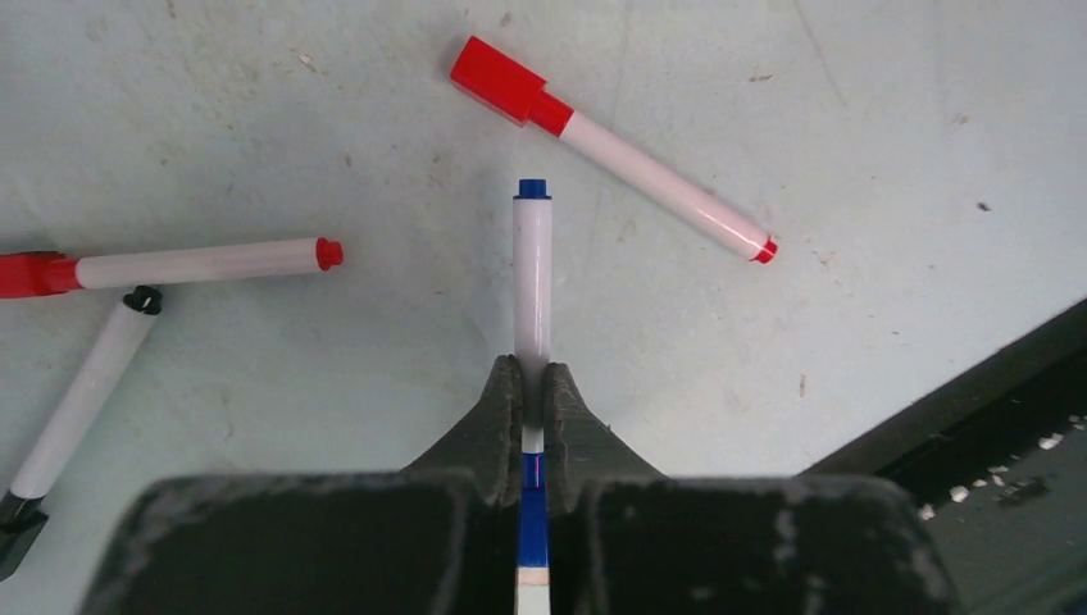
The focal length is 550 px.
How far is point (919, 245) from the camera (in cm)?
17.0
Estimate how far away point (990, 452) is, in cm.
18.1
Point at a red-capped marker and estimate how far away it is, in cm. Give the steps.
Pixel: (492, 77)
Opposite edges: (459, 56), (772, 256)
Apparent size = √((772 − 459)² + (256 − 56)²) = 371 px
Real size ≈ 10.5 cm
Depth = focal length × real size ÷ apparent size = 550 × 10.5 ÷ 371 = 15.6 cm
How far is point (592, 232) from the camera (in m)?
0.166
